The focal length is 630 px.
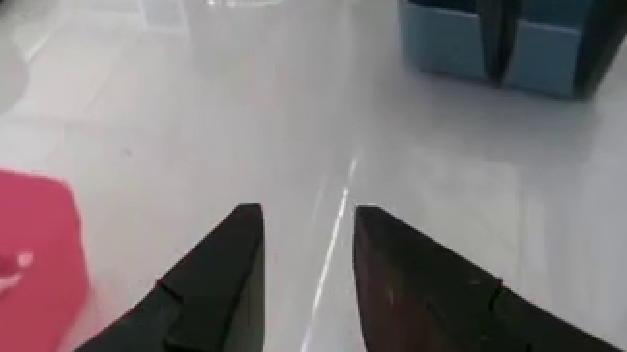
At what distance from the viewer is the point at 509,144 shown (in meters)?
0.41

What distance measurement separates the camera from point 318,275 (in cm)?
34.6

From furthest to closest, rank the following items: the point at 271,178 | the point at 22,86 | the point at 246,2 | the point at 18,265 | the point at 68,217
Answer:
the point at 246,2 → the point at 22,86 → the point at 271,178 → the point at 18,265 → the point at 68,217

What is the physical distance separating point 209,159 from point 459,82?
0.19 metres

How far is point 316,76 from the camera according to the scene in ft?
1.54

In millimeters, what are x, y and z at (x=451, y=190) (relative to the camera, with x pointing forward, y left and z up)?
(386, -81, -8)

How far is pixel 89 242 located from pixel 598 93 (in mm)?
350

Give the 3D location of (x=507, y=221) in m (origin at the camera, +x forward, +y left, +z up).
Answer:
(0.369, -0.109, -0.025)

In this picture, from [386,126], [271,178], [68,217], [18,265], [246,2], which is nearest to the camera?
[68,217]

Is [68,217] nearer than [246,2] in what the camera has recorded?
Yes

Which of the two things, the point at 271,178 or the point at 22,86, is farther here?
the point at 22,86

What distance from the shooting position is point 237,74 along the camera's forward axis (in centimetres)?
47.3

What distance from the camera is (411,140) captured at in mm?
417

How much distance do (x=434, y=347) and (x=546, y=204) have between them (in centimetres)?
32.8

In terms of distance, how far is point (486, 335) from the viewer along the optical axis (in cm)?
6.7

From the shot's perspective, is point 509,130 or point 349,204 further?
point 509,130

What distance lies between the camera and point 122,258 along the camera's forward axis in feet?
1.17

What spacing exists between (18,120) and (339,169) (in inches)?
9.51

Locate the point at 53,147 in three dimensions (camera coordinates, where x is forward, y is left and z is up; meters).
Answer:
(0.423, 0.182, 0.019)

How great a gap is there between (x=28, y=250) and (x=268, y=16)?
0.28m

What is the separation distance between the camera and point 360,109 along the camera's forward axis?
441mm

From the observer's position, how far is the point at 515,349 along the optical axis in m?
0.06
